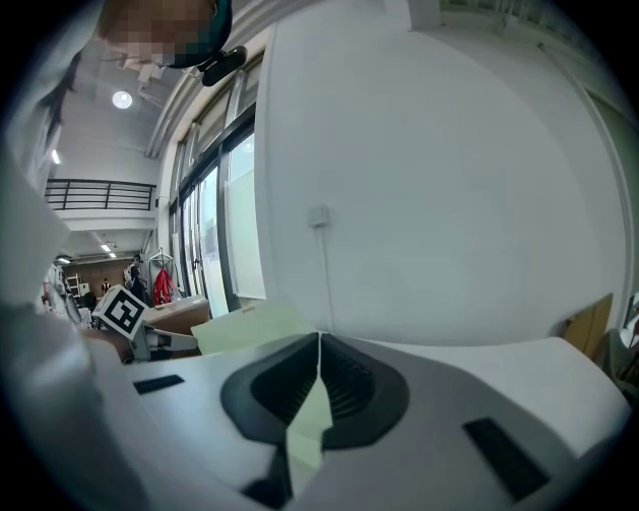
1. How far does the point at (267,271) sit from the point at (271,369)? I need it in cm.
About 75.3 centimeters.
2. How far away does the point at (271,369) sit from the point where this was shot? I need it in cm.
About 6.2 centimeters.
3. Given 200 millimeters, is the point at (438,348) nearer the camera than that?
Nope.
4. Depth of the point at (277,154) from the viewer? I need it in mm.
About 737 millimeters.
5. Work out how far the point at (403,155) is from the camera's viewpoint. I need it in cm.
About 46.2 centimeters.
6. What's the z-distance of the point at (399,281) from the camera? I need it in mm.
About 496 millimeters.
